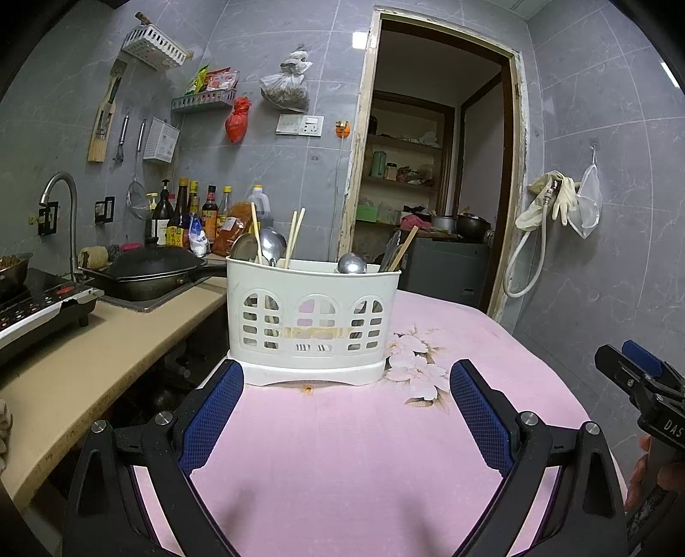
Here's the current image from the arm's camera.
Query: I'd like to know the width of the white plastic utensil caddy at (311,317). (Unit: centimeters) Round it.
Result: Approx. 17 centimeters.
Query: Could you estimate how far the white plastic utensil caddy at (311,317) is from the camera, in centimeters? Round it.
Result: Approx. 25 centimeters.
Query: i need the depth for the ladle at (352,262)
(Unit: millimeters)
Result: Approx. 312 millimeters.
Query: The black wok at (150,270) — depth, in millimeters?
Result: Approx. 458 millimeters.
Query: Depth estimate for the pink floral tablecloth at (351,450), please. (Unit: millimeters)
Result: Approx. 186 millimeters.
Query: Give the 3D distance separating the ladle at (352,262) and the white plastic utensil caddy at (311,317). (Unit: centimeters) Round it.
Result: Approx. 10 centimeters.
